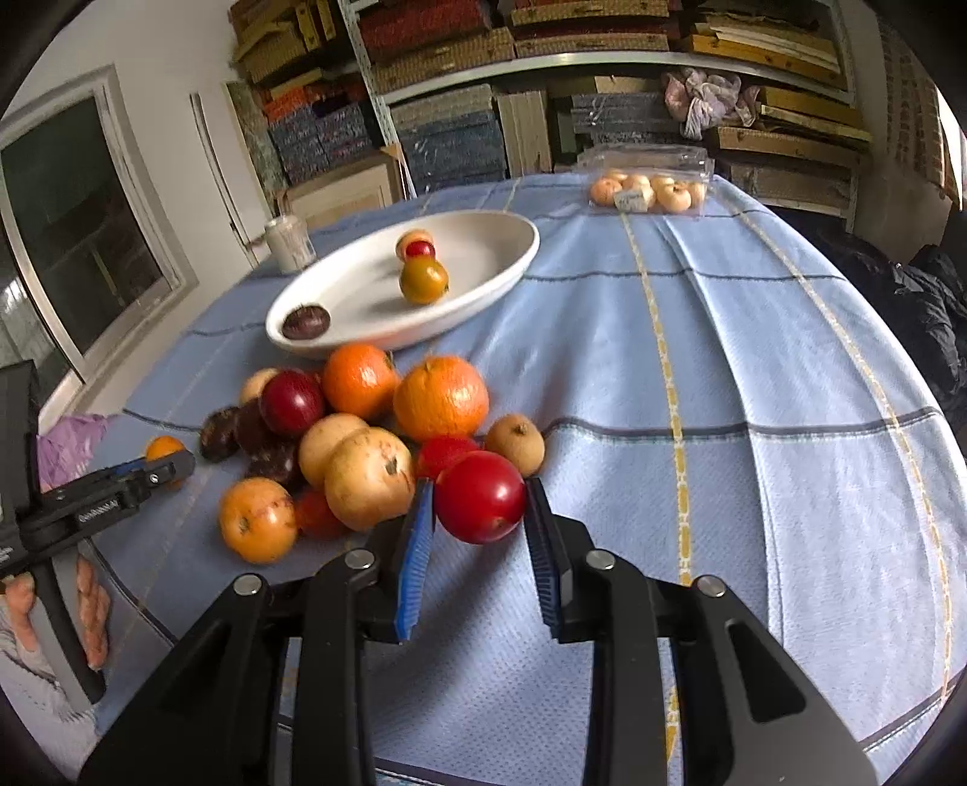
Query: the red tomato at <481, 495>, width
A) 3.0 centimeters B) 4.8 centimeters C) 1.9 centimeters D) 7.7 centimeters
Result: A
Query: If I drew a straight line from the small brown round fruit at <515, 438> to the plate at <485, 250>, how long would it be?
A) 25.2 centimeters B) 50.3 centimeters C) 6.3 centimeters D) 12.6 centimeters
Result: A
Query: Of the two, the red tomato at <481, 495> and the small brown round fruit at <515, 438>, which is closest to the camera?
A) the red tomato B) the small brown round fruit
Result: A
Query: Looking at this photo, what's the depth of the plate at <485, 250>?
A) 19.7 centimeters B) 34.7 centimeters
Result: B
